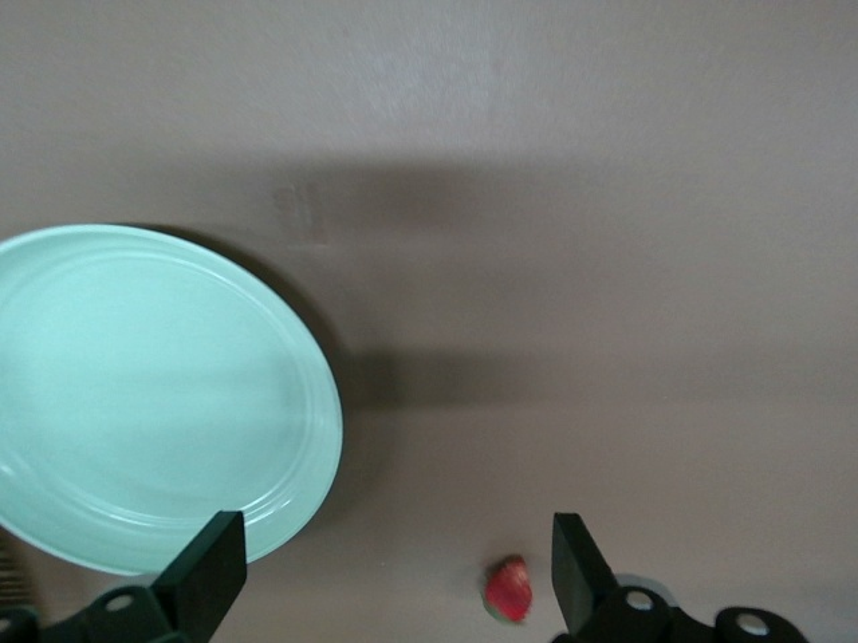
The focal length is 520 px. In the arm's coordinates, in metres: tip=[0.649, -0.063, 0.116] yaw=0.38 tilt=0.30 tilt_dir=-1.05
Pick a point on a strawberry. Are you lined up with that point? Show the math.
Strawberry: at (507, 595)
Going straight down, the gripper lands at: (403, 360)
Gap right in the image ≈ 0.056 m
Gap up in the image ≈ -0.147 m
Image right, in the arm's axes = (cos(yaw), sin(yaw)) = (cos(0.38), sin(0.38)) = (0.929, 0.371)
Image up, in the arm's axes = (-sin(yaw), cos(yaw)) = (-0.371, 0.929)
Move = gap right × image right + gap up × image up = 0.056 × (0.929, 0.371) + (-0.147) × (-0.371, 0.929) = (0.107, -0.116) m
Target = tip + move = (0.649, -0.063) + (0.107, -0.116) = (0.756, -0.179) m
Distance to move = √(0.107² + (-0.116)²) = 0.158 m
Lined up (within 0.02 m)? 0.158 ≥ 0.02, so no
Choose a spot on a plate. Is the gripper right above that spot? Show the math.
Plate: at (168, 394)
Going straight down, the gripper lands at: (403, 360)
Gap right in the image ≈ -0.124 m
Gap up in the image ≈ -0.014 m
Image right, in the arm's axes = (cos(yaw), sin(yaw)) = (cos(0.38), sin(0.38)) = (0.929, 0.371)
Image up, in the arm's axes = (-sin(yaw), cos(yaw)) = (-0.371, 0.929)
Move = gap right × image right + gap up × image up = -0.124 × (0.929, 0.371) + (-0.014) × (-0.371, 0.929) = (-0.110, -0.059) m
Target = tip + move = (0.649, -0.063) + (-0.110, -0.059) = (0.539, -0.122) m
Distance to move = √((-0.110)² + (-0.059)²) = 0.125 m
Lined up (within 0.02 m)? 0.125 ≥ 0.02, so no
